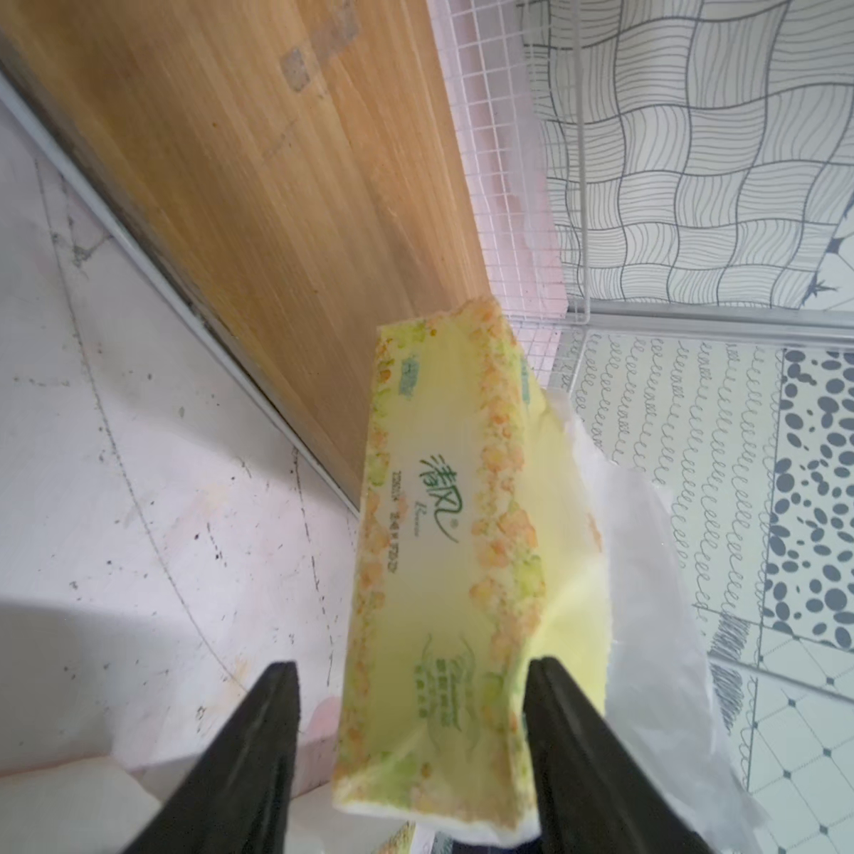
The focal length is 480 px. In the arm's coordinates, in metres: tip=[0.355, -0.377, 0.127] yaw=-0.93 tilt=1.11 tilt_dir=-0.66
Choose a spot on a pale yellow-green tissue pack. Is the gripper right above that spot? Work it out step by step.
Pale yellow-green tissue pack: at (424, 760)
Spot straight below the gripper: (90, 556)
Gap right in the picture ≈ -0.002 m
Gap up in the picture ≈ -0.014 m
Picture right, in the arm's axes = (cos(yaw), sin(yaw)) = (cos(-0.93), sin(-0.93)) = (0.598, -0.802)
Picture up, in the arm's axes = (-sin(yaw), cos(yaw)) = (0.802, 0.598)
Move = gap right × picture right + gap up × picture up = -0.002 × (0.598, -0.802) + (-0.014) × (0.802, 0.598) = (-0.012, -0.007) m
Target = tip + move = (0.355, -0.377) + (-0.012, -0.007) = (0.343, -0.384) m
Distance to move = √((-0.012)² + (-0.007)²) = 0.014 m
Lined up (within 0.02 m)? 0.014 < 0.02, so yes
